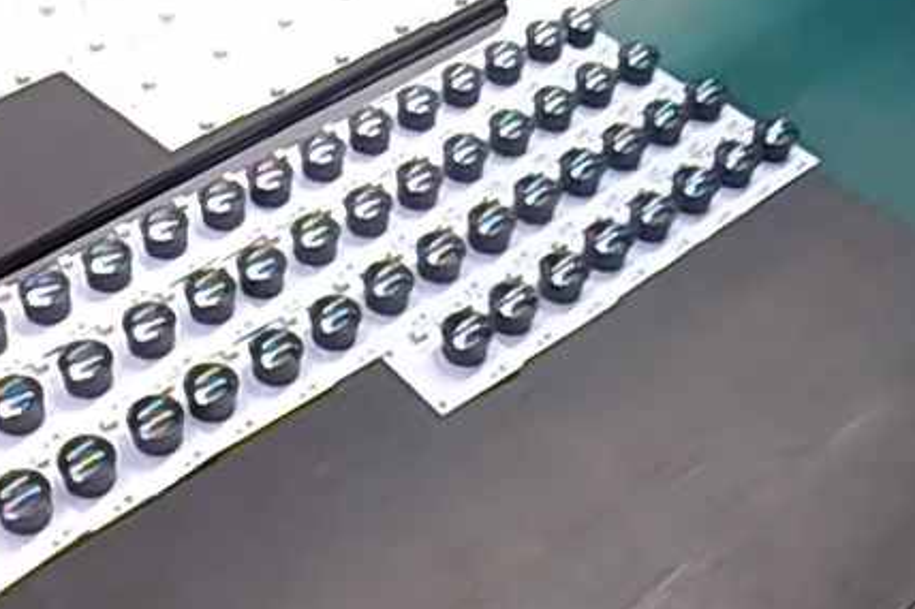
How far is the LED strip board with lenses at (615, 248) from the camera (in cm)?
60.0
